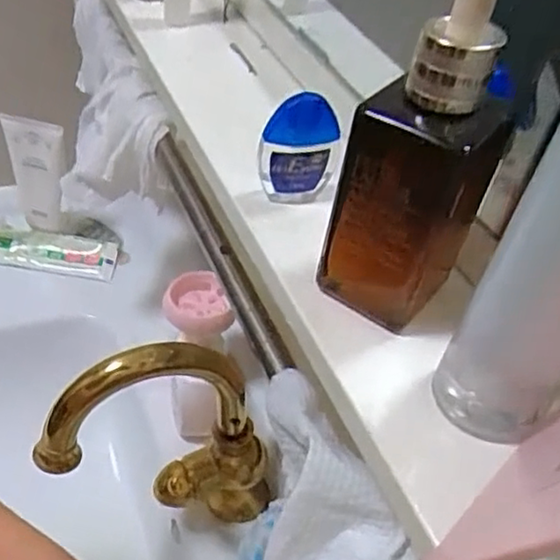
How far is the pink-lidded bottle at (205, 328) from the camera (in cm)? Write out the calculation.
Edge pixels: (187, 272), (204, 444)
Actual size ≈ 16.7 cm
Apparent size = √((204 - 187)² + (444 - 272)²) = 173 px
Focal length ≈ 650 px
Distance from the camera = focal length · actual size / apparent size = 650 · 16.7 / 173 = 62.7 cm
